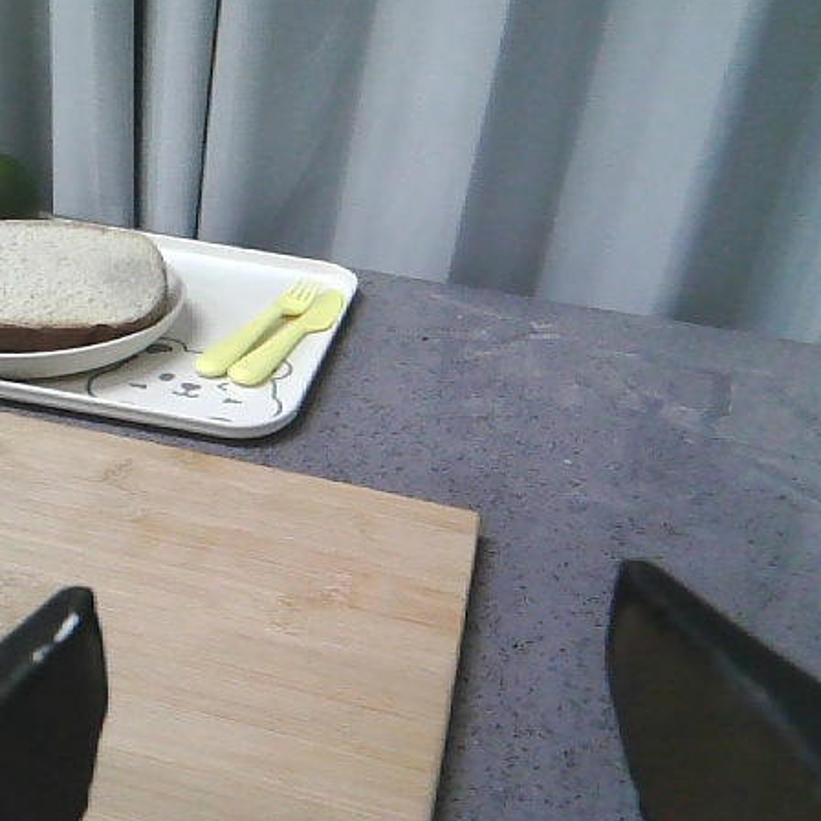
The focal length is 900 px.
Q: Is the wooden cutting board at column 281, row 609 further left than the gripper is? (Y/N)
A: Y
Q: How much does the wrist need to advance for the fingertips to be even with the wooden cutting board? Report lengths in cm. Reply in plain English.
A: It's 20.7 cm.
